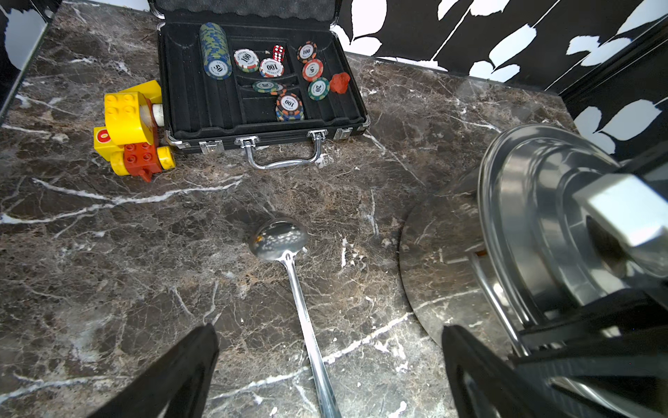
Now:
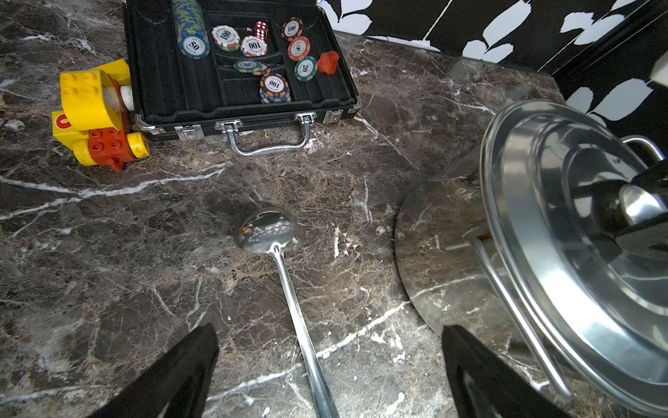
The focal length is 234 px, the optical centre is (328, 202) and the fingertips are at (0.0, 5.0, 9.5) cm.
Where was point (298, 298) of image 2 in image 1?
[307, 304]
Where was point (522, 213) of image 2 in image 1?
[516, 231]
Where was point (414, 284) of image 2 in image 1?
[418, 296]
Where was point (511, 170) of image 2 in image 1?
[508, 190]
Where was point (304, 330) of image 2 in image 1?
[312, 335]
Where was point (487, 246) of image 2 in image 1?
[484, 262]
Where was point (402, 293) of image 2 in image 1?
[405, 304]
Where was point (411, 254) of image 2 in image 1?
[414, 267]
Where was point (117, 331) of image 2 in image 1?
[141, 327]
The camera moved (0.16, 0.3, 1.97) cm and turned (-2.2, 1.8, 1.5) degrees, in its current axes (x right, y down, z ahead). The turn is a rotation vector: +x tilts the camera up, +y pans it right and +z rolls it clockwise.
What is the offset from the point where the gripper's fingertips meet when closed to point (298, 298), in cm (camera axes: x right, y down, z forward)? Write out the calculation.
Match in image 1: (307, 304)
Lens distortion: small
Without the rotation = (307, 304) rotated by (2.2, -1.8, -1.5) degrees = (302, 294)
Parallax in x = 302 - 298 = 4 px, too small to triangulate
Depth by eye: about 28.0 cm
Right of the camera: about -3.5 cm
Down from the camera: about 10.7 cm
From the fingertips = (right, down, depth) - fingertips = (-3.5, 10.7, 28.0) - (0.0, 5.0, 9.5) = (-3.5, 5.7, 18.5) cm
If I closed now, would that point be between the fingertips? no
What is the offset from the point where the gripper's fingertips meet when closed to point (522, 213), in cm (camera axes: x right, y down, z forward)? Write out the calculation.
Match in image 1: (516, 231)
Lens distortion: small
Without the rotation = (516, 231) rotated by (2.2, -1.8, -1.5) degrees = (504, 217)
Parallax in x = 504 - 522 = -18 px
Pixels from centre = 504 - 328 = 176 px
Depth = (focal length * move right - pixels from centre * move ahead) / parallax = (234 * 0.16 - 176 * 1.97) / (-18) = (37.44 - 346.72) / (-18) = -309.28 / (-18) = 17.2 cm
Right of the camera = (x - centre x) * depth / focal length = (522 - 328) * 17.2 / 234 = 14.3 cm
Down from the camera = (y - centre y) * depth / focal length = (213 - 202) * 17.2 / 234 = 0.8 cm
From the fingertips = (right, down, depth) - fingertips = (14.3, 0.8, 17.2) - (0.0, 5.0, 9.5) = (14.3, -4.2, 7.7) cm
If I closed now, would that point be between the fingertips? no
